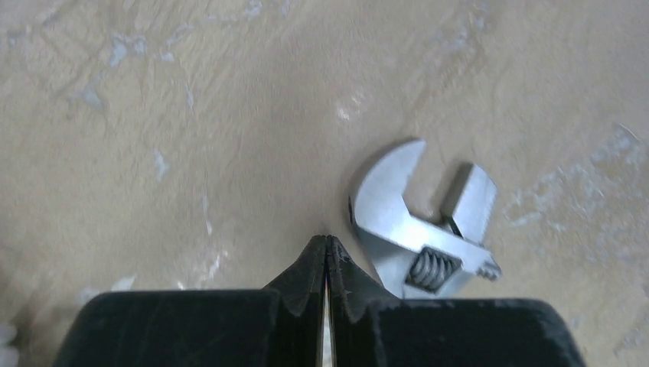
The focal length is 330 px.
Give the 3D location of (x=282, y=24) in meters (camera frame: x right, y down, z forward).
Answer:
(-0.020, -0.068, 0.137)

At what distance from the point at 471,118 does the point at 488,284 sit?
8.4 centimetres

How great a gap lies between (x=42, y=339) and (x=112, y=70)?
126 mm

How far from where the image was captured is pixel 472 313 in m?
0.032

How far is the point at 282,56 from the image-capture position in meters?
0.139

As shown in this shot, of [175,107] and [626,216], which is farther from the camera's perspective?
[626,216]

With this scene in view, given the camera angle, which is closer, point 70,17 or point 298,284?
point 298,284

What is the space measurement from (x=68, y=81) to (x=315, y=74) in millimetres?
101

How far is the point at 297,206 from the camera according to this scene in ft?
0.496

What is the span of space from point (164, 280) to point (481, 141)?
6.28 inches

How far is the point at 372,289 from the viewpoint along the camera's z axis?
87 millimetres

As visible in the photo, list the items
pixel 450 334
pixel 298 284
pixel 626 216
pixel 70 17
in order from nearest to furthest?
pixel 450 334
pixel 298 284
pixel 70 17
pixel 626 216

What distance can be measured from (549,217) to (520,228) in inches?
0.62

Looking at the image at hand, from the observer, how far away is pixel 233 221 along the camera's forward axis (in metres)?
0.150

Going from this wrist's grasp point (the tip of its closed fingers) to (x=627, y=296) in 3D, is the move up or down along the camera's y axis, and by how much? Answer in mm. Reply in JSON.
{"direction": "down", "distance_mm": 32}

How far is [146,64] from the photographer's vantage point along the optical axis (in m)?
0.135

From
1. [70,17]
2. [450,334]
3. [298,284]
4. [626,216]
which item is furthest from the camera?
[626,216]

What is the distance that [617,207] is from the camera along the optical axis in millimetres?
166

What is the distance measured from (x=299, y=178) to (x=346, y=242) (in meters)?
0.037

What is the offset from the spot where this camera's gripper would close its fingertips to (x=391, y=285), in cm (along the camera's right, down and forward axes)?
(2.9, 1.8, 0.1)

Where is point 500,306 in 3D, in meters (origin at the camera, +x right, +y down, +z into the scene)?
(0.017, 0.012, 0.033)

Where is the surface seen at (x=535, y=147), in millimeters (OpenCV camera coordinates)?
(97, -19, 156)

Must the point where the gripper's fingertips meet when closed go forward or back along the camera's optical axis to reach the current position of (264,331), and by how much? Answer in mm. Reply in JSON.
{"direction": "back", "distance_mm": 117}

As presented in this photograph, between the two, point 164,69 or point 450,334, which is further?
point 164,69

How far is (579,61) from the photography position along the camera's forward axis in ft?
0.496

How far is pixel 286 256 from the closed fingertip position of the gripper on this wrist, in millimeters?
21

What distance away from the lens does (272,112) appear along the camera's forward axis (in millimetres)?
143
